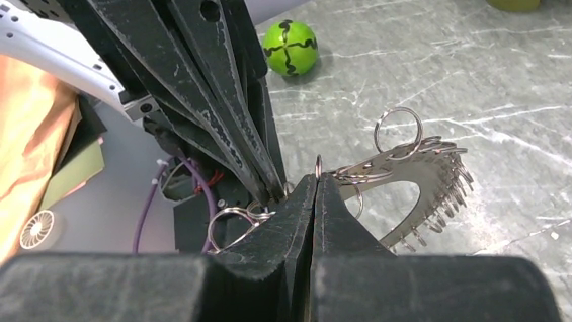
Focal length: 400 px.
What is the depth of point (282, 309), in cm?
5.4
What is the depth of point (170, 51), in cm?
15.7
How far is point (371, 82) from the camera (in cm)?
56.2
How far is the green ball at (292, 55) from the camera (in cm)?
56.7
